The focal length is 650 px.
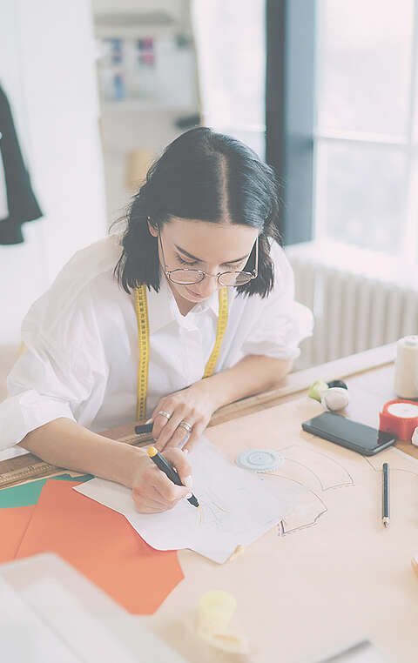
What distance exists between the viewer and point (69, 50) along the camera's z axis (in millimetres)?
2688

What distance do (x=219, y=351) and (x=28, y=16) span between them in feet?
5.79

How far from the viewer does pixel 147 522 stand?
40.5 inches

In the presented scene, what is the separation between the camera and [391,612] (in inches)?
33.1

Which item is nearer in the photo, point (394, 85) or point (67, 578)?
point (67, 578)

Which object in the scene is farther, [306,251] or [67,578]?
[306,251]

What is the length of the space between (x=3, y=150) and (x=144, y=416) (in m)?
1.51

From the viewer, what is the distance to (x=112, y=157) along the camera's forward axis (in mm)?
3893

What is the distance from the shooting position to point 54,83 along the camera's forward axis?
106 inches

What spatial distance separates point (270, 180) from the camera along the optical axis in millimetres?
1284

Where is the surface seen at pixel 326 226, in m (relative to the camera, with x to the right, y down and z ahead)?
(0.63, -0.56, 3.46)

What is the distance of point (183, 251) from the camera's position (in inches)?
46.5

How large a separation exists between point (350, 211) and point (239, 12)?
4.31ft

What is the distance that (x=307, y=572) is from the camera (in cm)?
91

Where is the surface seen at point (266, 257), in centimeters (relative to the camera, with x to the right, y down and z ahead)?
(13, -16, 144)

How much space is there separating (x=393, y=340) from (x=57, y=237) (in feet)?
5.00

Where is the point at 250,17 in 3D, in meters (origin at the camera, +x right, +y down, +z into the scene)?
(0.23, -1.71, 3.56)

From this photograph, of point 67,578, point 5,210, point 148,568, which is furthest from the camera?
point 5,210

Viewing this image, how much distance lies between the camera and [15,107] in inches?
102

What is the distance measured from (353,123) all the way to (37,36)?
4.85 feet

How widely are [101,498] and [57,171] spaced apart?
2.00m

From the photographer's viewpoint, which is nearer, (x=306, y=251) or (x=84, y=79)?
(x=84, y=79)

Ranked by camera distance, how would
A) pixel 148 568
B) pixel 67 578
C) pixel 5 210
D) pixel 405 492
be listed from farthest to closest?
pixel 5 210, pixel 405 492, pixel 148 568, pixel 67 578
